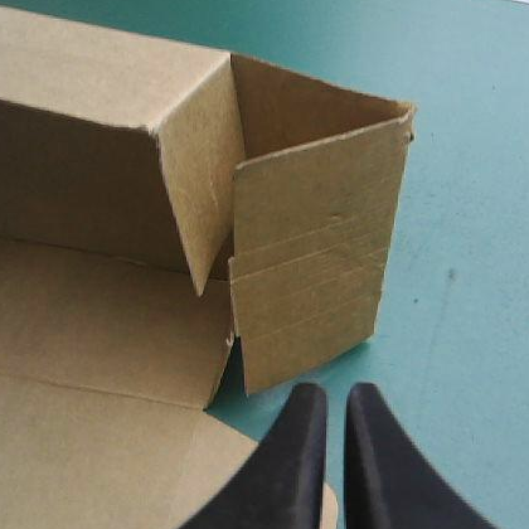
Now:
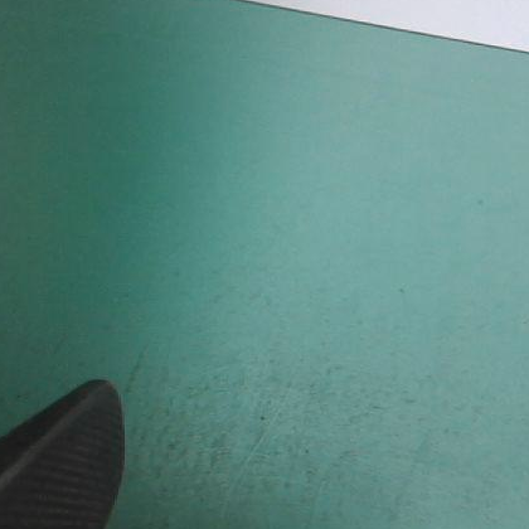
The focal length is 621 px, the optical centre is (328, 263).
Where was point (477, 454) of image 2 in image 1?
[483, 227]
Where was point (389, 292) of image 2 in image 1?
[425, 134]
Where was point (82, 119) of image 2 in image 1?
[215, 24]
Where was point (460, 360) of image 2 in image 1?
[474, 175]
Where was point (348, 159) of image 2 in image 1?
[399, 59]
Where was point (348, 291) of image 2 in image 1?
hidden
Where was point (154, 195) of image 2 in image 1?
hidden
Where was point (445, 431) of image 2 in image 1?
[460, 213]
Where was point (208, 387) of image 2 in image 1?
hidden
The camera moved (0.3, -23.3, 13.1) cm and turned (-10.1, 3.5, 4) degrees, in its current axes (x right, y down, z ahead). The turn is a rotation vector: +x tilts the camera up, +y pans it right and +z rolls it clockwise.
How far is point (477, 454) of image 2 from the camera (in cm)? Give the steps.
Match in image 1: (483, 227)
Lens distortion: small
Corrected for the turn = (483, 227) rotated by (10.1, -3.5, -4) degrees = (440, 106)
Disparity in y = 106 − 454 = -348 px
Pixels from centre = 106 − 263 = -157 px
Depth = (focal length × move down − pixels from centre × move ahead) ÷ disparity = (621 × (-23.3) − (-157) × 13.1) ÷ (-348) = (-14469.3 − (-2056.7)) ÷ (-348) = -12412.6 ÷ (-348) = 35.7 cm
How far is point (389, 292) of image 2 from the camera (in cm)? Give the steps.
Match in image 1: (425, 134)
Lens distortion: small
Corrected for the turn = (425, 134) rotated by (10.1, -3.5, -4) degrees = (377, 10)
Disparity in y = 10 − 292 = -282 px
Pixels from centre = 10 − 263 = -253 px
Depth = (focal length × move down − pixels from centre × move ahead) ÷ disparity = (621 × (-23.3) − (-253) × 13.1) ÷ (-282) = (-14469.3 − (-3314.3)) ÷ (-282) = -11155 ÷ (-282) = 39.6 cm
